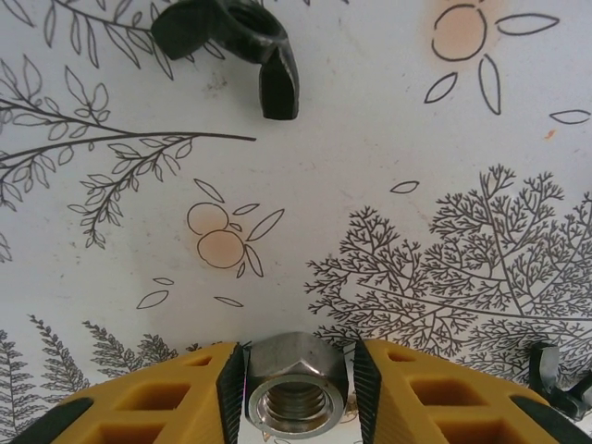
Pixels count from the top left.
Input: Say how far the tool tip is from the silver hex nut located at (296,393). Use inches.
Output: 0.4in.
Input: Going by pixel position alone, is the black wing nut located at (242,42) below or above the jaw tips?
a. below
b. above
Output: b.
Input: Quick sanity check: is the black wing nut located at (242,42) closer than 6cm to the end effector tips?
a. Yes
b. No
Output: b.
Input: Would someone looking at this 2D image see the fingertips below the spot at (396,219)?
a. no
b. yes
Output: b.
